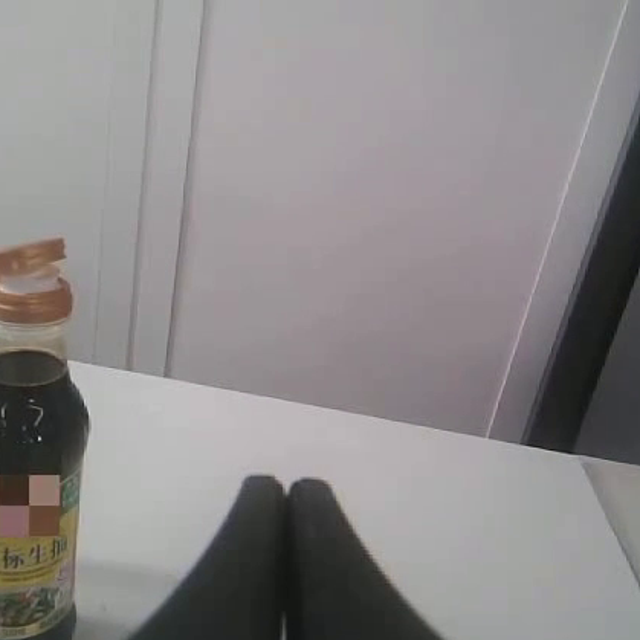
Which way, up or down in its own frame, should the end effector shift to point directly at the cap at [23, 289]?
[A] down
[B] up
[A]
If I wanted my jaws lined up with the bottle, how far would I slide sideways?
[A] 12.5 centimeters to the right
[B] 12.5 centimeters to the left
[B]
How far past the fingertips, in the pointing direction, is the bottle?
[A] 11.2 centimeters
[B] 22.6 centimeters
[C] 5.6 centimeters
[B]
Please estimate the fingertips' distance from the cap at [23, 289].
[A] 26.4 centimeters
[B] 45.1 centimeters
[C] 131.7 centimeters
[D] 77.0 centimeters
[A]
